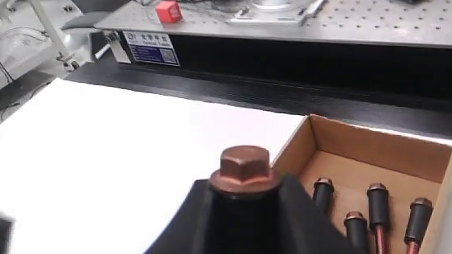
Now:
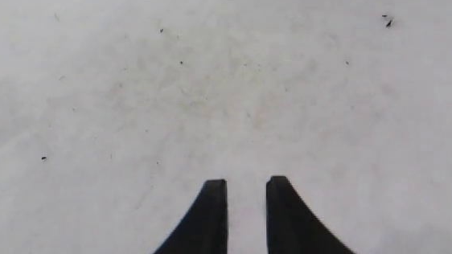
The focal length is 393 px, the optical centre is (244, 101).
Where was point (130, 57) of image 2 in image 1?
out of view
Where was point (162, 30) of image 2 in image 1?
out of view
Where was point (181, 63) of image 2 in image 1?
out of view
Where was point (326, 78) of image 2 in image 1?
out of view
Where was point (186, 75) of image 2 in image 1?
out of view
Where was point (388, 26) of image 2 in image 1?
out of view
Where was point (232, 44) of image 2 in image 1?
out of view
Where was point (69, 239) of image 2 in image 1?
out of view
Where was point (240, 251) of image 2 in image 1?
out of view
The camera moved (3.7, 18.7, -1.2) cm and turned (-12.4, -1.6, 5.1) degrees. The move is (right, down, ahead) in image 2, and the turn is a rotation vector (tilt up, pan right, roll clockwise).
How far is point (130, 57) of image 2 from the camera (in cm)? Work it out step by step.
In image 1: out of view, so can't triangulate
Depth by eye: about 34.6 cm
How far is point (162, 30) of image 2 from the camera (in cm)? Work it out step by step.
In image 1: out of view, so can't triangulate
Depth by eye: about 35.7 cm
